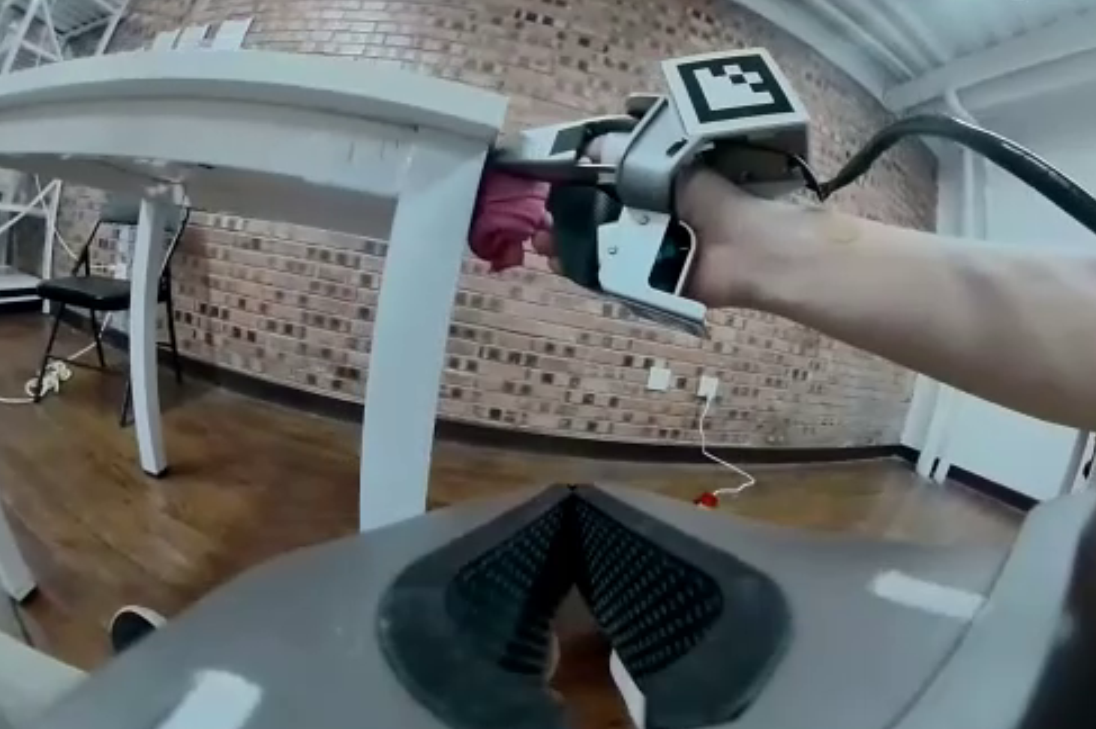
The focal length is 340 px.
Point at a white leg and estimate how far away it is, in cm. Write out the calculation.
Position in the image: (435, 205)
Opposite edges: (375, 331), (444, 343)
Span in the image = √((444 − 375)² + (343 − 331)²) = 70 px
True span ≈ 4.8 cm
Depth = focal length × true span ÷ span in the image = 340 × 4.8 ÷ 70 = 23.3 cm
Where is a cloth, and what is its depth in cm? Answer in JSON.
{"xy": [509, 212], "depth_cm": 23.3}
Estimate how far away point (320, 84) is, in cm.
15.6
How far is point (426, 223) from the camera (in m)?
0.21
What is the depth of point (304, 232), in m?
1.10
